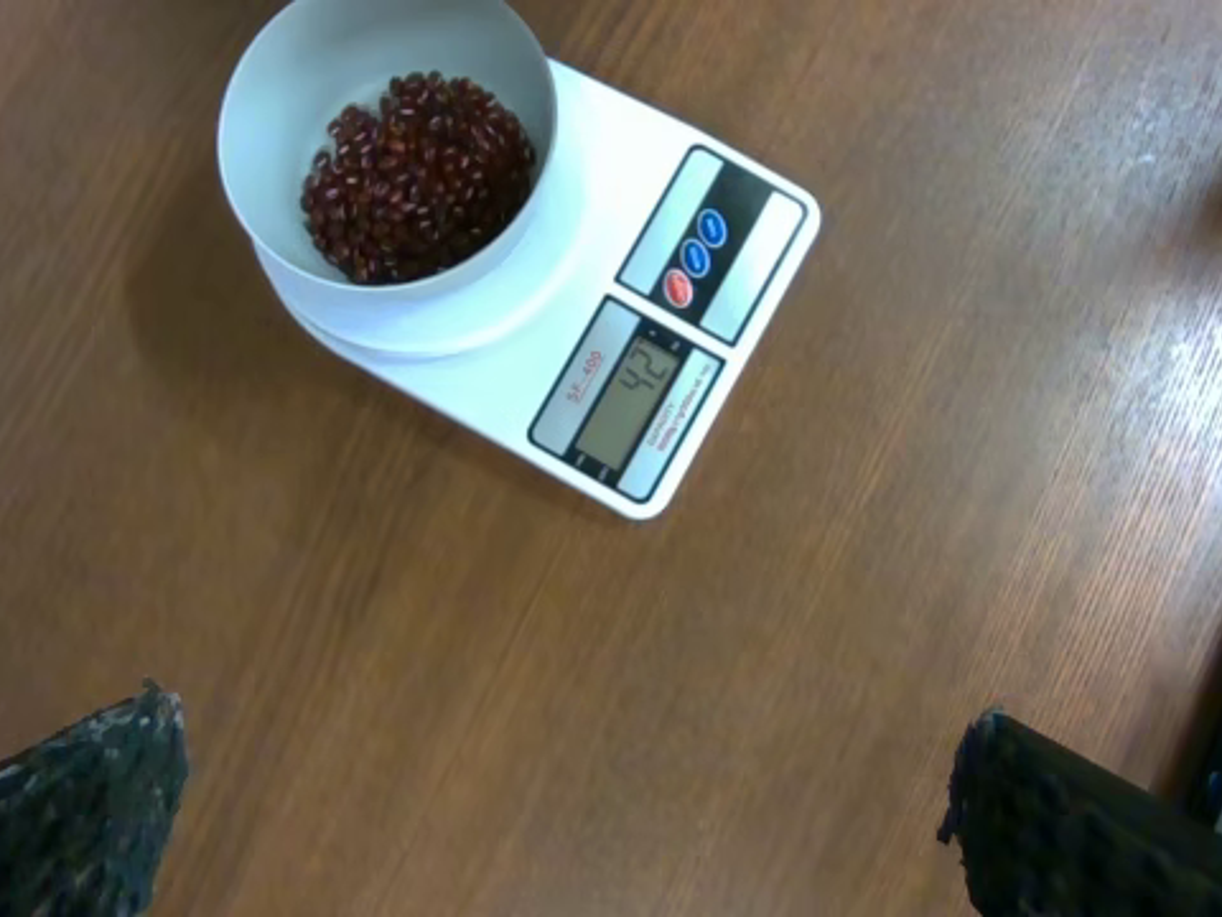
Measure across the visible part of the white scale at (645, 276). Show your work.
Physical size ≈ 15.2 cm
Opposite edges: (445, 413), (623, 95)
Apparent size = √((623 − 445)² + (413 − 95)²) = 364 px
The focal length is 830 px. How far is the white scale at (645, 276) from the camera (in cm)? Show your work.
Distance from the camera = focal length × physical size ÷ apparent size = 830 × 15.2 ÷ 364 = 34.7 cm
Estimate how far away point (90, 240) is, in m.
0.383
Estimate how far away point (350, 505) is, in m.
0.355
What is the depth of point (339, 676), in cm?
34.5
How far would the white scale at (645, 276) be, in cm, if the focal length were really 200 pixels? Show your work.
Distance from the camera = focal length × physical size ÷ apparent size = 200 × 15.2 ÷ 364 = 8.4 cm
